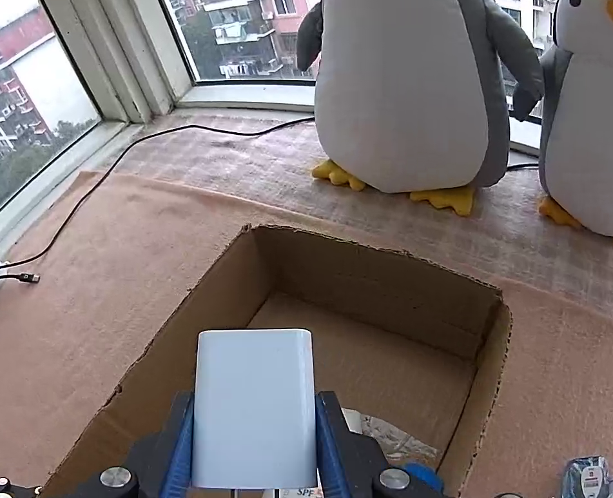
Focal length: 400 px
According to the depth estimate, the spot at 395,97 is 28.6 cm from the camera.
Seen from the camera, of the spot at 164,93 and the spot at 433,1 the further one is the spot at 164,93.
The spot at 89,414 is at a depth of 24.3 cm.
